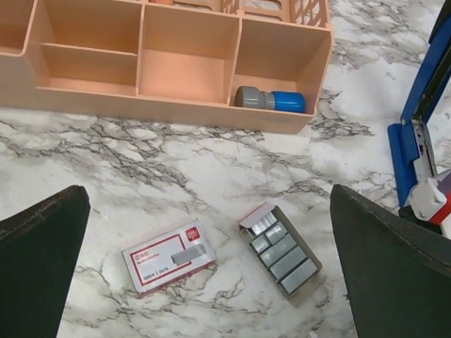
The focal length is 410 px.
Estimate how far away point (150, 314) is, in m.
0.323
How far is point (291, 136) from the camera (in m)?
0.410
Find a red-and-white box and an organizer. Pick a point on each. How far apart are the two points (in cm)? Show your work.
Red-and-white box: pixel (172, 255), depth ≈ 32.8 cm
Organizer: pixel (37, 43), depth ≈ 31.7 cm
Offset in the image plane ≈ 19.8 cm
Depth offset = 32.8 - 31.7 = 1.1 cm
Distance = √(offset in the image plane² + depth offset²) = √(19.8² + 1.1²) = 19.8 cm
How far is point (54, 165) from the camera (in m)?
0.351
